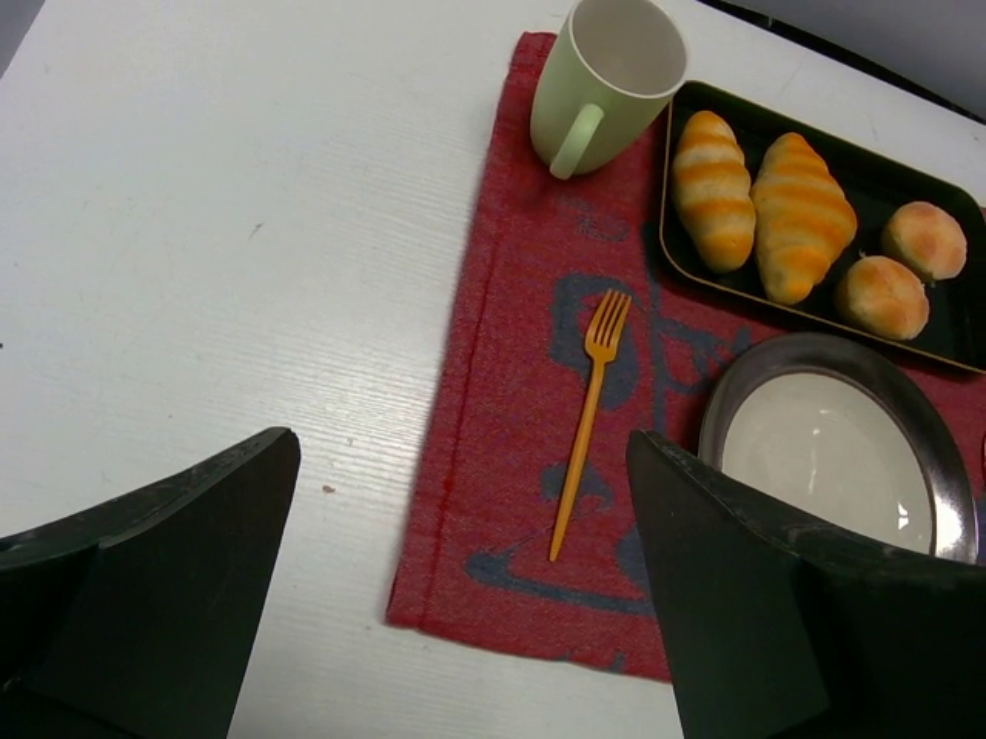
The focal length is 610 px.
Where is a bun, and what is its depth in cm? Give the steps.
Location: (882, 299)
Endpoints: (843, 279), (927, 316)
Size in the image = sqrt((927 - 843)^2 + (316 - 279)^2) = 92 px
Physical size: about 6.7 cm
Depth = focal length * physical size / size in the image = 610 * 6.7 / 92 = 44.4 cm
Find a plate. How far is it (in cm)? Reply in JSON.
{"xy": [812, 422], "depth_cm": 42.6}
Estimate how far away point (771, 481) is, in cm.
40.5
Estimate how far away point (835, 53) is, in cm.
61.3
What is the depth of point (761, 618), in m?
0.079
